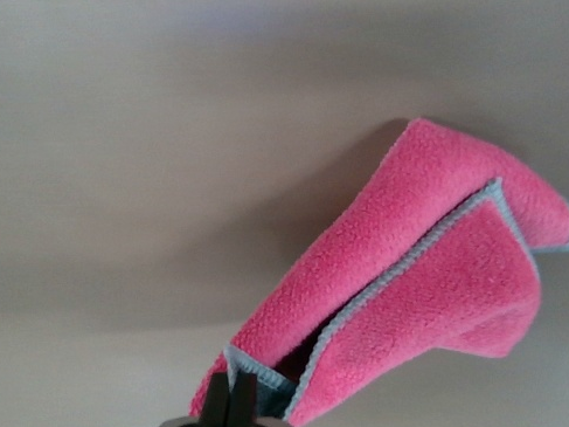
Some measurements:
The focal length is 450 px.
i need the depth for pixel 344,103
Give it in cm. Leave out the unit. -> 20.9
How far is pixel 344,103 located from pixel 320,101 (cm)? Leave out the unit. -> 1.1
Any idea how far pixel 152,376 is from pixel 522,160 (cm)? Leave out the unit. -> 24.3
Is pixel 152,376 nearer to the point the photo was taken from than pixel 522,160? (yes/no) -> no
